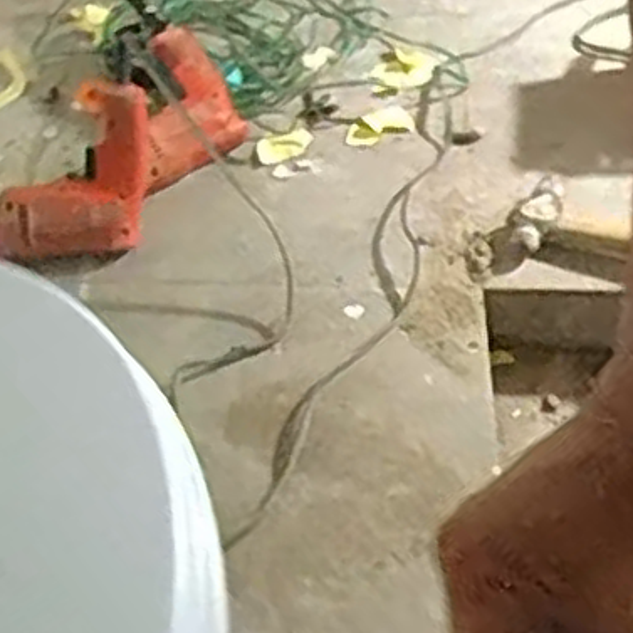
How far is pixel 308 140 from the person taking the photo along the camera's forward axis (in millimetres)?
1205

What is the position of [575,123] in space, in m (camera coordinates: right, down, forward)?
(0.298, -0.223, 1.237)

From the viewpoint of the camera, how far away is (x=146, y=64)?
1211mm

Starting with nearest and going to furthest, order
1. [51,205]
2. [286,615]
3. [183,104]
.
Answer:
[286,615] < [51,205] < [183,104]

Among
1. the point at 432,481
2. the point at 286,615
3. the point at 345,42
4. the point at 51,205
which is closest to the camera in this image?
the point at 286,615

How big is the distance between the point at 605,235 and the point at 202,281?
0.41 metres

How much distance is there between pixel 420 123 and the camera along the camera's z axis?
4.035 feet

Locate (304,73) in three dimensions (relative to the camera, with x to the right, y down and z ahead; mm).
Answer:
(-14, -291, 1265)

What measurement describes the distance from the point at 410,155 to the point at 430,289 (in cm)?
20.9

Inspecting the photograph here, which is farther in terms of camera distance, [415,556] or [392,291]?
[392,291]

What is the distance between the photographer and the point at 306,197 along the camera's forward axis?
1151 mm

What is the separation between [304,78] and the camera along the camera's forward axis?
4.129 ft

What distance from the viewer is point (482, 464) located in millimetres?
952

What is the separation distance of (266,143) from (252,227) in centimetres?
12.7

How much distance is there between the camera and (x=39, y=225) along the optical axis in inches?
40.87

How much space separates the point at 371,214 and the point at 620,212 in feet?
0.84

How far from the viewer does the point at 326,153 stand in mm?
1200

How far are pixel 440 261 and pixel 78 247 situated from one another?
14.33 inches

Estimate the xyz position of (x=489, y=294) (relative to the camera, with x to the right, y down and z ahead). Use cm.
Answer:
(16.8, -2.2, 105.1)

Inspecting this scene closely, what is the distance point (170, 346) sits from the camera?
3.315 feet

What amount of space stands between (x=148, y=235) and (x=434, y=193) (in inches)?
12.15

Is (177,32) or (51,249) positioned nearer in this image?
(51,249)

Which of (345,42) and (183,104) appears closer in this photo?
(183,104)
